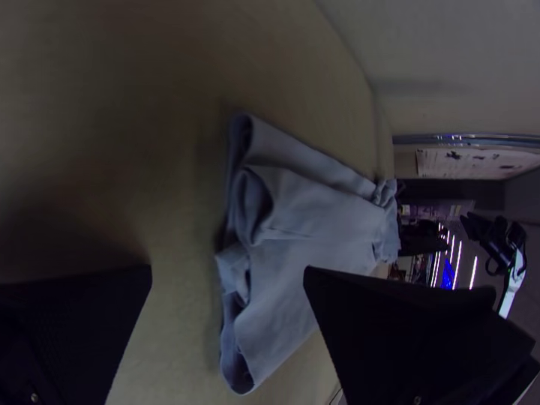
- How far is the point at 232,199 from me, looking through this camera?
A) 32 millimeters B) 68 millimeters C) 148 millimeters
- C)
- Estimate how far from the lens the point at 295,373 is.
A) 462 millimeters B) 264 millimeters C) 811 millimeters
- B)
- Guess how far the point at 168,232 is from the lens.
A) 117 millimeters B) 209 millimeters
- A)
